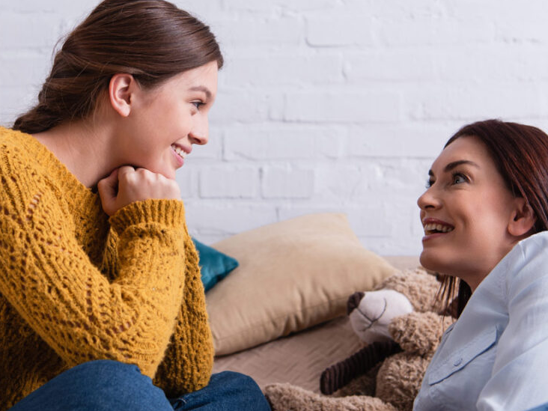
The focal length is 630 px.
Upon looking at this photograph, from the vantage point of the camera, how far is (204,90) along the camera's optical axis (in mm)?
1058

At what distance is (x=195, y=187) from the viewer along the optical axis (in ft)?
6.21

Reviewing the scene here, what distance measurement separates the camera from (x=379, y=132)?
72.8 inches

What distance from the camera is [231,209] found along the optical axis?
190 cm

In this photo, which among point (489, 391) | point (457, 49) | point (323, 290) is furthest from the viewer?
point (457, 49)

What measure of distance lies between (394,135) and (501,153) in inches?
32.6

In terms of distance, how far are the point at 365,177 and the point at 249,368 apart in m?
0.72

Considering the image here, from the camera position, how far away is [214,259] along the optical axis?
158cm

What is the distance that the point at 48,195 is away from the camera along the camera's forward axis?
2.77 feet

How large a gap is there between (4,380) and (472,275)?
0.74 metres

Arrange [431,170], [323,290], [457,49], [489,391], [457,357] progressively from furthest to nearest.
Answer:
1. [457,49]
2. [323,290]
3. [431,170]
4. [457,357]
5. [489,391]

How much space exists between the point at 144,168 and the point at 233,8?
3.11ft

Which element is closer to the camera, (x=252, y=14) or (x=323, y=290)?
(x=323, y=290)

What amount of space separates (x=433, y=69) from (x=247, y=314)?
908 mm

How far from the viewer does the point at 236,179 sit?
1.89 meters

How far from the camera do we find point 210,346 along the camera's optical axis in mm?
1138

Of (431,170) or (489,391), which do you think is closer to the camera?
(489,391)

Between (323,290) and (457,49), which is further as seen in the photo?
(457,49)

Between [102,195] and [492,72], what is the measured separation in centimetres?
126

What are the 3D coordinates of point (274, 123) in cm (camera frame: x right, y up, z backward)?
(0, 24, -187)

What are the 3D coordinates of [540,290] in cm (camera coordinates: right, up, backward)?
(32, -10, -75)

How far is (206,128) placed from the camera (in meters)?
1.11

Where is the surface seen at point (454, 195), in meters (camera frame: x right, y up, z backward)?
(0.30, 0.02, -1.03)
